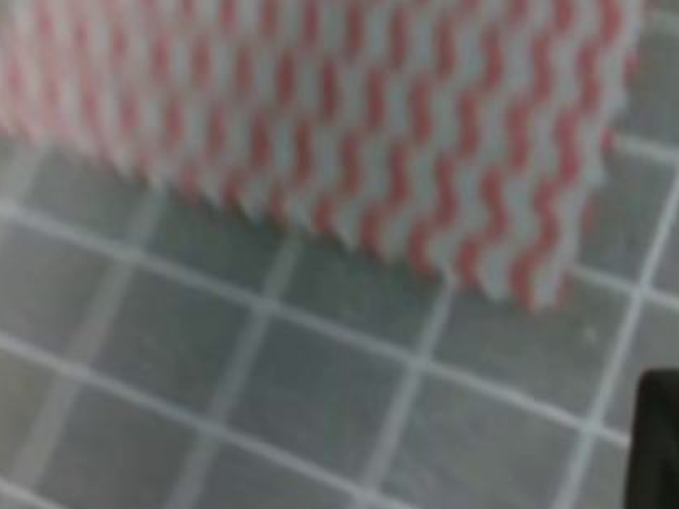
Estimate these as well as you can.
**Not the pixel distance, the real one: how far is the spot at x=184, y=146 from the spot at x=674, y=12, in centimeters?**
approx 15 cm

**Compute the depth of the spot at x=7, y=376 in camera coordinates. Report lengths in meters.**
The depth is 0.31 m.

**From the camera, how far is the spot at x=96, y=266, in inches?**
Estimated at 12 in.

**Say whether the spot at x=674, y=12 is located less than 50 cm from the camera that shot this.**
Yes.

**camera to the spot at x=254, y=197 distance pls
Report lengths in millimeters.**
Looks like 304 mm.

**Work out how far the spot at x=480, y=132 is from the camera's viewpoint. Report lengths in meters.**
Depth: 0.29 m.

